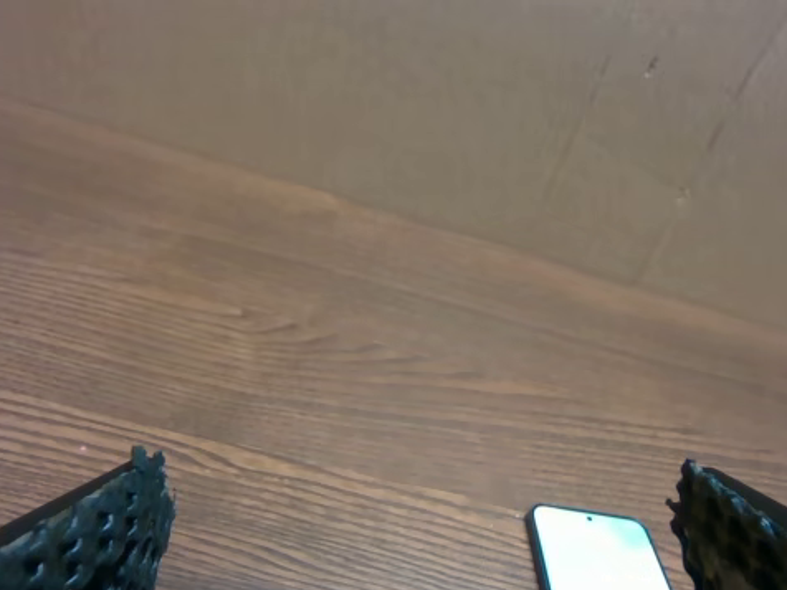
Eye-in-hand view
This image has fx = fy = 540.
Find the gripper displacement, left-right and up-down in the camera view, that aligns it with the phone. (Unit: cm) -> right 9.3 and down 18.3
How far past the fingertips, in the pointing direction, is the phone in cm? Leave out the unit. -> 13.6
